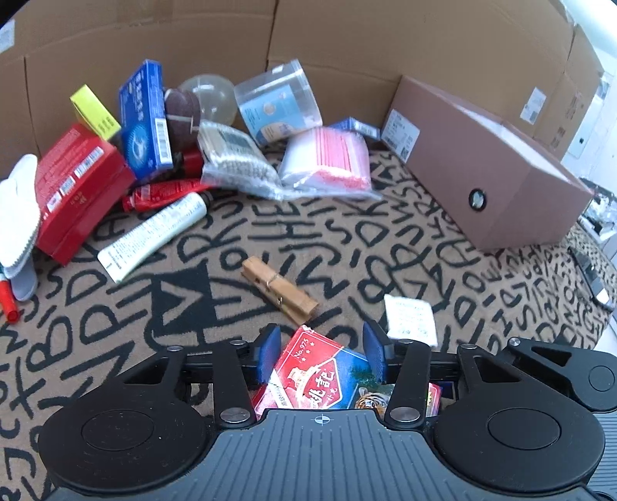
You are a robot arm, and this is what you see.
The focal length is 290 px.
**Question:** How far back from the lens is the spot at <434, 33>?
**Answer:** 315 mm.

**Question:** How far back from the lens is the cardboard wall at <231, 42>?
**Answer:** 277 mm.

**Question:** the depth at the clothespin at <279, 289>?
**Answer:** 186 mm.

**Question:** Determine whether the spot at <316, 32> is located at a distance greater than 500 mm from the camera. Answer yes or no.
**Answer:** No.

**Question:** Find the distance between the counter at <347, 239> and the camera.
**Answer:** 252 mm.

**Question:** I'd like the distance from the camera to the box at <482, 162>.
**Answer:** 261 mm.

**Question:** Work out how far the spot at <449, 93> is from the camera's viewpoint.
**Answer:** 403 mm.

**Question:** Check if the spot at <194, 365> is closer to camera than the packet at <411, 318>. Answer yes or no.
**Answer:** Yes.

